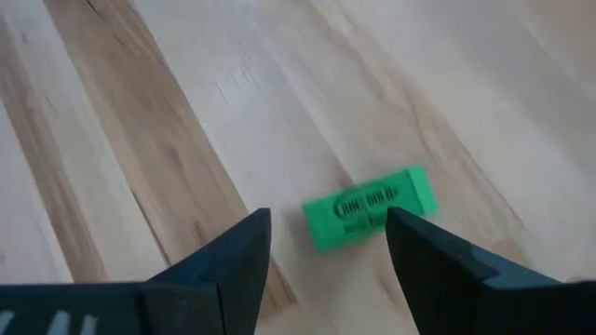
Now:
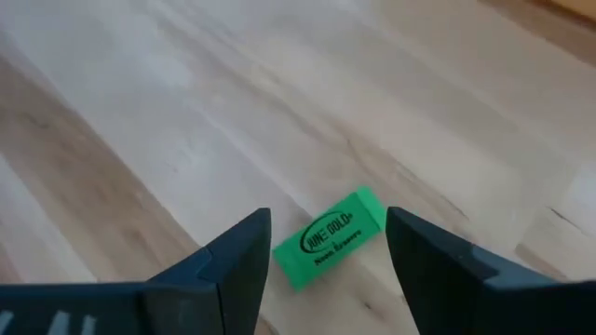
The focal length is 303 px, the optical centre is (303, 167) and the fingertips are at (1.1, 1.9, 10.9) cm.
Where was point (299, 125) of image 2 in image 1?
[364, 77]
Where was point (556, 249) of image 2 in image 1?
out of view
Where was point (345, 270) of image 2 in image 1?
[373, 245]
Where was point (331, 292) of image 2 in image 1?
[355, 263]
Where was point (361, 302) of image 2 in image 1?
[379, 280]
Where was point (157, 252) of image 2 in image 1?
[190, 178]
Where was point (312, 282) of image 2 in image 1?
[337, 248]
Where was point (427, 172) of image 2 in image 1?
[494, 167]
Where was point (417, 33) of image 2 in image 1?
out of view
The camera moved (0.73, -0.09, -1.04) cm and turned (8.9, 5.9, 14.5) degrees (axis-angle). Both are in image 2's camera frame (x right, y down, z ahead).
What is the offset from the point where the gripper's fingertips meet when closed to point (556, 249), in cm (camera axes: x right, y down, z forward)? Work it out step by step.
Match in image 1: out of view, so can't triangulate
Depth by eye ≈ 12.0 cm
Right of the camera = (x − centre x) × depth ÷ focal length = (556 − 303) × 12.0 ÷ 303 = 10.0 cm
Down from the camera = (y − centre y) × depth ÷ focal length = (249 − 167) × 12.0 ÷ 303 = 3.2 cm
From the fingertips = (right, down, depth) − fingertips = (10.0, 3.2, 12.0) − (1.1, 1.9, 10.9) = (8.9, 1.3, 1.1) cm
Between the fingers? no
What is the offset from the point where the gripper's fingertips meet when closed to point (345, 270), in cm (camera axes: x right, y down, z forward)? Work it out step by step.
Match in image 1: (373, 245)
Lens distortion: small
With the camera's turn undone = (373, 245) rotated by (-8.9, -5.9, -14.5) degrees = (367, 278)
Shift in x = 367 − 345 = 22 px
Pixels from centre = 367 − 303 = 64 px
Depth = (focal length × move right − pixels from centre × move ahead) ÷ shift = (303 × 0.73 − 64 × (-1.04)) ÷ 22 = (221.19 − (-66.56)) ÷ 22 = 287.75 ÷ 22 = 13.1 cm
Right of the camera = (x − centre x) × depth ÷ focal length = (345 − 303) × 13.1 ÷ 303 = 1.8 cm
Down from the camera = (y − centre y) × depth ÷ focal length = (270 − 167) × 13.1 ÷ 303 = 4.5 cm
From the fingertips = (right, down, depth) − fingertips = (1.8, 4.5, 13.1) − (1.1, 1.9, 10.9) = (0.7, 2.6, 2.2) cm
Between the fingers? no
